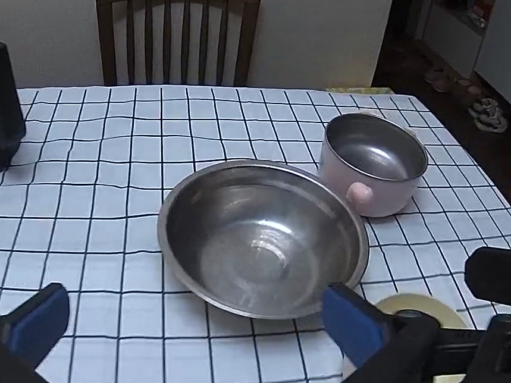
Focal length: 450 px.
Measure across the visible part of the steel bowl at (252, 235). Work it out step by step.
Physical size ~ 18.6 cm
Opposite edges: (162, 206), (363, 273)
Apparent size = sqrt((363 - 162)**2 + (273 - 206)**2) = 212 px
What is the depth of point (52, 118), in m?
0.59
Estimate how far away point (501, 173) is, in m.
1.80
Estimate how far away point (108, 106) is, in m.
0.62
